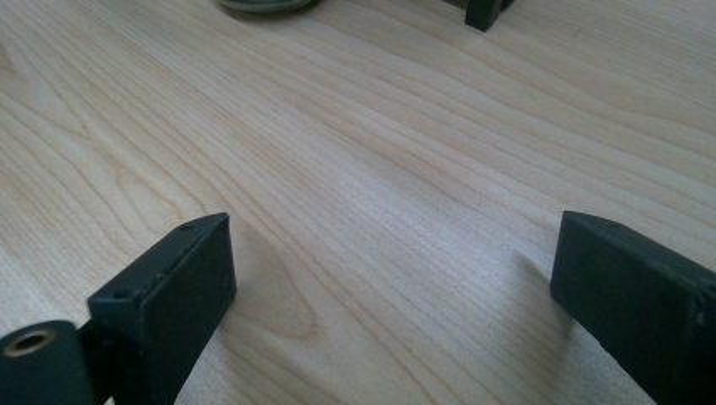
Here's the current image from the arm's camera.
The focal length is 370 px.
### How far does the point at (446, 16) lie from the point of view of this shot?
153 millimeters

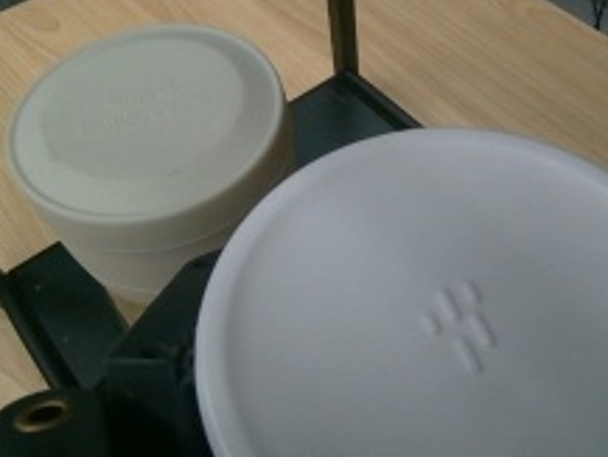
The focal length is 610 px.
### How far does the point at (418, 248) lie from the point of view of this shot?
76 millimeters

